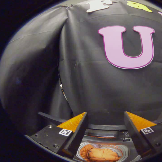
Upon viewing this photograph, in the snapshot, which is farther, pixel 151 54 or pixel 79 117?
pixel 151 54

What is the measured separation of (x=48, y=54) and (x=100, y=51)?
0.247 metres

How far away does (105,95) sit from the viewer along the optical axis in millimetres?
329

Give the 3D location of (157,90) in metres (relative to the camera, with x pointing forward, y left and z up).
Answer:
(0.214, -0.365, -0.056)

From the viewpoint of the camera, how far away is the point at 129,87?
277 mm

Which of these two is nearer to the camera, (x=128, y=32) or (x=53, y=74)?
(x=128, y=32)

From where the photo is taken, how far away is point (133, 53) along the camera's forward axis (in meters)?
0.235

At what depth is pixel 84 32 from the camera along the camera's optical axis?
294 mm

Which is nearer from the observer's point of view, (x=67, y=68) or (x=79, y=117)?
(x=79, y=117)

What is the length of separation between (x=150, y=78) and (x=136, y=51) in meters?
0.159

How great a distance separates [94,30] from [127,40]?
16.8 centimetres

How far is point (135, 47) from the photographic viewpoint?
0.222 metres

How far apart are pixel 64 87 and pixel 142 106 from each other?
0.433 meters

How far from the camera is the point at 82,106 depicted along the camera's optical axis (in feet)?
1.269

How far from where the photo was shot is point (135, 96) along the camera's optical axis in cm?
27.2

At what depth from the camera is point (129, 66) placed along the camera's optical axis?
0.256m

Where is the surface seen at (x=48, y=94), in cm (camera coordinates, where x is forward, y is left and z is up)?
(34.7, 17.1, -7.2)
